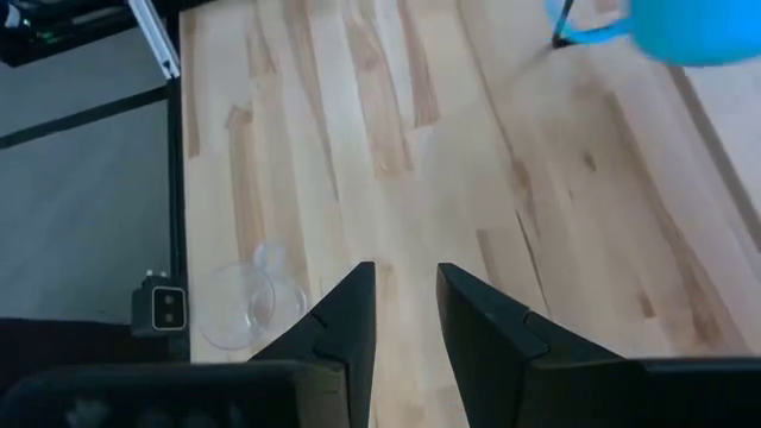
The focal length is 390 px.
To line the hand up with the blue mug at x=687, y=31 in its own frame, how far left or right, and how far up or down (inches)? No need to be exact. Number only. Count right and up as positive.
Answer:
[5, 3]
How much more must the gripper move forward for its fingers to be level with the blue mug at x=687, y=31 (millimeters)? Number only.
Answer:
94
